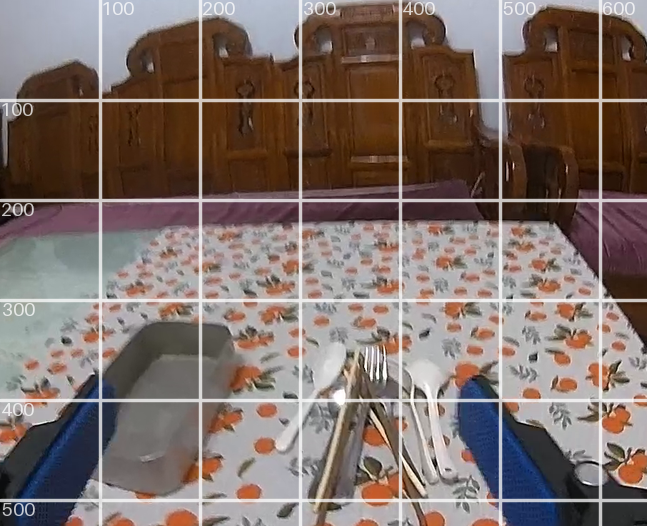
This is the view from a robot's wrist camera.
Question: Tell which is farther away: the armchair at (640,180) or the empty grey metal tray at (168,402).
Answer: The armchair.

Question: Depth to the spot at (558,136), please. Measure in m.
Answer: 1.32 metres.

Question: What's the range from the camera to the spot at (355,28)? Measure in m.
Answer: 1.36 metres.

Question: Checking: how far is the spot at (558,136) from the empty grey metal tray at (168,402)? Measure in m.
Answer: 1.44 metres.

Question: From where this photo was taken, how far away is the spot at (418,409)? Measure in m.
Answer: 0.42 metres.

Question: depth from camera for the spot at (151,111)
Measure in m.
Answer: 1.57 metres.

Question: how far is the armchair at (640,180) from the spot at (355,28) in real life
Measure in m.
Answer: 1.15 metres.

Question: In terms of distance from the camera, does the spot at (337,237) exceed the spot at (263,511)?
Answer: Yes.

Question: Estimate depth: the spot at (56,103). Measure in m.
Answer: 1.63 metres.

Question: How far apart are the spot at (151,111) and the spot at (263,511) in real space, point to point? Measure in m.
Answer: 1.61 metres.

